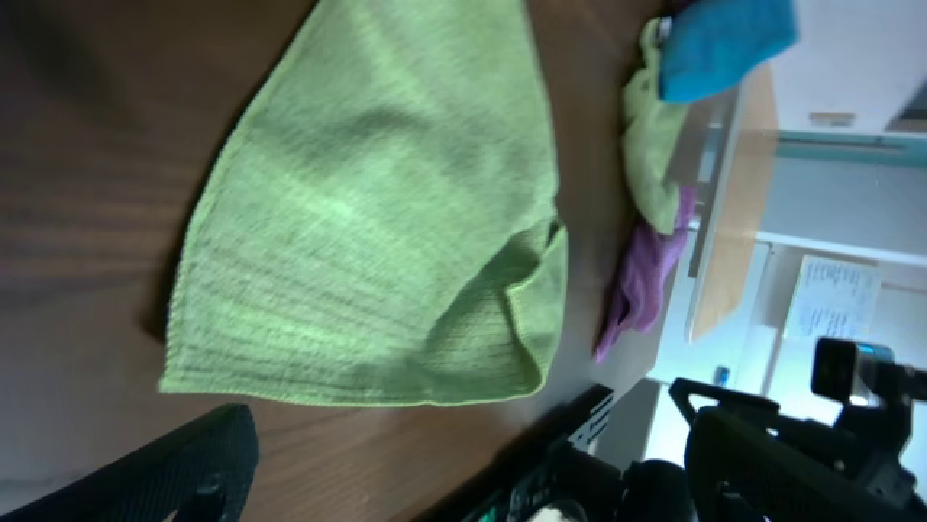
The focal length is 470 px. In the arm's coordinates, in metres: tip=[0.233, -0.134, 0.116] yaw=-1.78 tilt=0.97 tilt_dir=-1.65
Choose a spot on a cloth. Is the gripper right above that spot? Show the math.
Cloth: pixel (371, 284)
Where the gripper would land: (161, 281)
Error right in the image ≈ 0.097 m
Error up in the image ≈ -0.034 m
Image right, in the arm's axes = (cos(yaw), sin(yaw)) = (cos(-1.78), sin(-1.78)) = (-0.208, -0.978)
Image up, in the arm's axes = (-sin(yaw), cos(yaw)) = (0.978, -0.208)
Move = error right · image right + error up · image up = 0.097 · (-0.208, -0.978) + (-0.034) · (0.978, -0.208) = (-0.053, -0.088) m
Target = tip + move = (0.233, -0.134) + (-0.053, -0.088) = (0.180, -0.222) m
Distance to move = √((-0.053)² + (-0.088)²) = 0.103 m
Lined up (within 0.02 m)? 0.103 ≥ 0.02, so no
